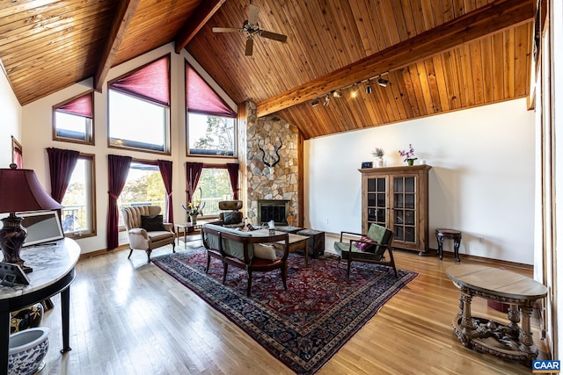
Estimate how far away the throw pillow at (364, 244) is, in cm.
379.5
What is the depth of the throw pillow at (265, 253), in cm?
317.2
